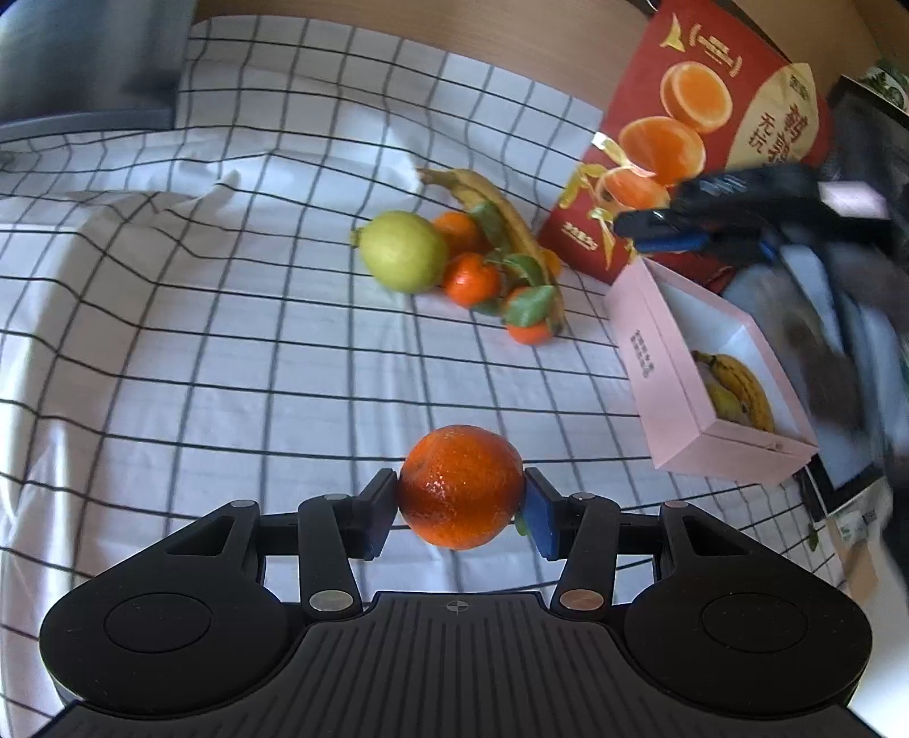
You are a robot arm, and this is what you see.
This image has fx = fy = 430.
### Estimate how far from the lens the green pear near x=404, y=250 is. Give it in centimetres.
27.8 centimetres

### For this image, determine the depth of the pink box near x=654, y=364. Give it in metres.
0.317 metres

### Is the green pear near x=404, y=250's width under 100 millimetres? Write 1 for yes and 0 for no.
1

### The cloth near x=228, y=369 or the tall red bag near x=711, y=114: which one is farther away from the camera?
The tall red bag

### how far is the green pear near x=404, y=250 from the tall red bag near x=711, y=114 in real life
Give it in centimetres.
32.5 centimetres

